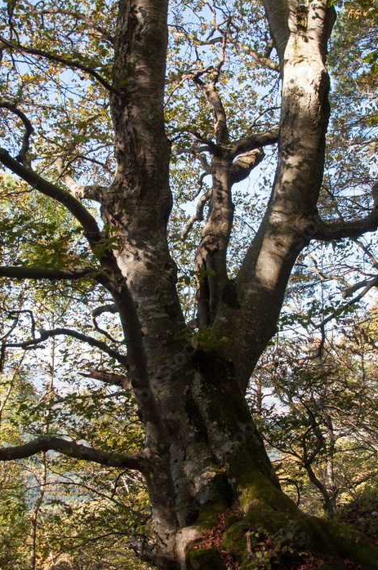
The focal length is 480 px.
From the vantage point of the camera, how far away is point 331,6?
218 inches

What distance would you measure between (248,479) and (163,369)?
119 centimetres

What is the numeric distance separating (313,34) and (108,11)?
4.51 meters

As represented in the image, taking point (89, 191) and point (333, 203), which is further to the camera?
point (333, 203)

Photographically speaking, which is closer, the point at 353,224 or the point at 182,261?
the point at 353,224

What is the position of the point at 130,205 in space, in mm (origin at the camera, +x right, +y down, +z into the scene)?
(-560, -760, 4521)

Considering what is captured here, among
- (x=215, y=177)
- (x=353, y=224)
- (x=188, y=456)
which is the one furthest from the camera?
(x=215, y=177)

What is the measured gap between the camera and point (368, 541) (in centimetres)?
378

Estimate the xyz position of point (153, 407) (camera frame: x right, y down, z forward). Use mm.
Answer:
(-263, 899, 3493)

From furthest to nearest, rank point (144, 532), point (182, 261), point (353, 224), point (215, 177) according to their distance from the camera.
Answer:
1. point (182, 261)
2. point (144, 532)
3. point (215, 177)
4. point (353, 224)

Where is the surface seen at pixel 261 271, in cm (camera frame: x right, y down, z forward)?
(76, -14, 499)

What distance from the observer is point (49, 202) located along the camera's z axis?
10.2m

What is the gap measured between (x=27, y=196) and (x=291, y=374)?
4.91m

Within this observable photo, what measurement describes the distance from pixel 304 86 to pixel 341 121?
6.27m

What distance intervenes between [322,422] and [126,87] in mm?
4303

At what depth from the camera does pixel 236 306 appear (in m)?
4.98

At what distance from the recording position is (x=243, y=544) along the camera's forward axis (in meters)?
3.42

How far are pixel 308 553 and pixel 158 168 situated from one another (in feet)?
11.4

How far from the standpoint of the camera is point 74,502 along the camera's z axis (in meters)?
8.33

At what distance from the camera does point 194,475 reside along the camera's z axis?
162 inches

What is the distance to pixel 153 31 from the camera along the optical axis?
4.78 m

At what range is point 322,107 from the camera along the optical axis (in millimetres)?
5164
